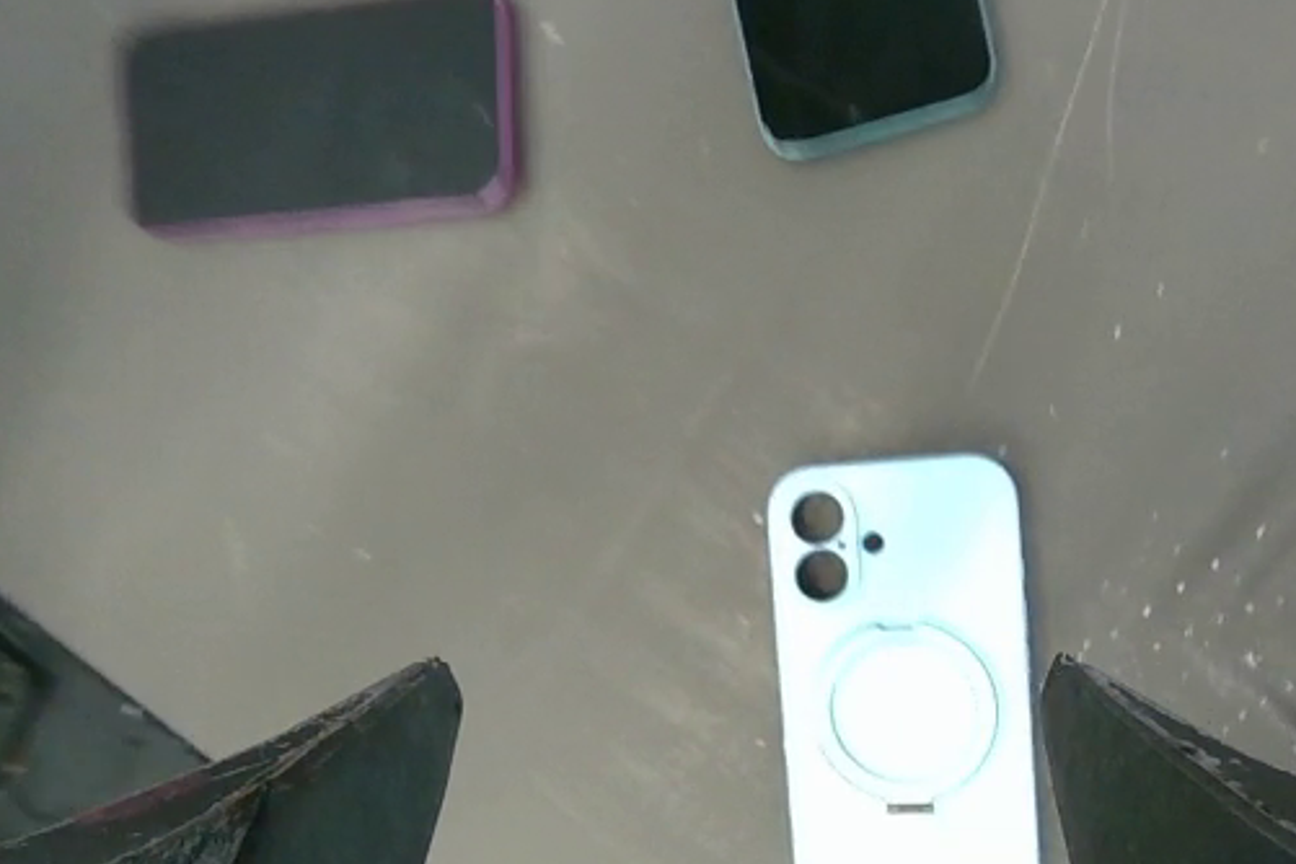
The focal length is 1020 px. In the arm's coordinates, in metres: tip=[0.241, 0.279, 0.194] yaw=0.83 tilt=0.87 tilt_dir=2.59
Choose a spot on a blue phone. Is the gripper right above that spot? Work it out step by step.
Blue phone: at (862, 9)
Where the gripper would land: (868, 602)
Offset right in the image ≈ -0.002 m
Offset up in the image ≈ 0.176 m
Image right, in the arm's axes = (cos(yaw), sin(yaw)) = (cos(0.83), sin(0.83)) = (0.675, 0.738)
Image up, in the arm's axes = (-sin(yaw), cos(yaw)) = (-0.738, 0.675)
Move = offset right × image right + offset up × image up = -0.002 × (0.675, 0.738) + 0.176 × (-0.738, 0.675) = (-0.131, 0.117) m
Target = tip + move = (0.241, 0.279) + (-0.131, 0.117) = (0.110, 0.396) m
Distance to move = √((-0.131)² + 0.117²) = 0.176 m
Lined up (within 0.02 m)? 0.176 ≥ 0.02, so no
